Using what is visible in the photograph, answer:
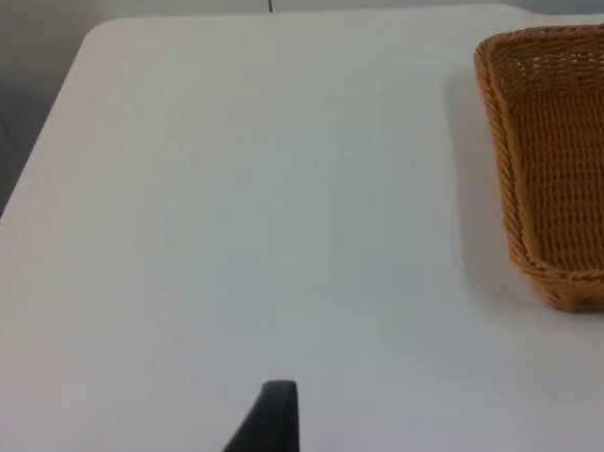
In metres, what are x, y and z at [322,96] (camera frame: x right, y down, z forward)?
(0.021, -0.131, 0.646)

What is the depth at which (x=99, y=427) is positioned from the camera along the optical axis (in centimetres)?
42.3

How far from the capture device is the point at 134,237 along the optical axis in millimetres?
535

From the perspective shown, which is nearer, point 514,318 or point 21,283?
point 514,318

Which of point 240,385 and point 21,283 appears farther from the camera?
point 21,283

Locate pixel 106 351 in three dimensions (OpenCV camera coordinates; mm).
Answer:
(-141, 91, 462)

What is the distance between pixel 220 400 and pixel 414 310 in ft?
0.507

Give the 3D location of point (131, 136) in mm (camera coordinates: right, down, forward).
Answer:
(-165, -87, 623)

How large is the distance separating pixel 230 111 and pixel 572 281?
37.3 centimetres

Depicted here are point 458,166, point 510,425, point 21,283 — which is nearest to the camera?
point 510,425

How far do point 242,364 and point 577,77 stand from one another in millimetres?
411

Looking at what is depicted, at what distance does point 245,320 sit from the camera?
0.472m

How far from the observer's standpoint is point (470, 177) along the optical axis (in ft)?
1.823

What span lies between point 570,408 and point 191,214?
329 millimetres

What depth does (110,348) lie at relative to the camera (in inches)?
18.25

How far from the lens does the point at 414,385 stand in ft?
1.403

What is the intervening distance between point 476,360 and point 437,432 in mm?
61

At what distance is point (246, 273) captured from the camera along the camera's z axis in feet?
1.644

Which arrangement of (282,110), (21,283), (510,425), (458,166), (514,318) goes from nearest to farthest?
1. (510,425)
2. (514,318)
3. (21,283)
4. (458,166)
5. (282,110)

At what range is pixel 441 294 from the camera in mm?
476

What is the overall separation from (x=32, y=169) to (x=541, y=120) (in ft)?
1.537

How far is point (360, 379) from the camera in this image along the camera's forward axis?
0.433 m
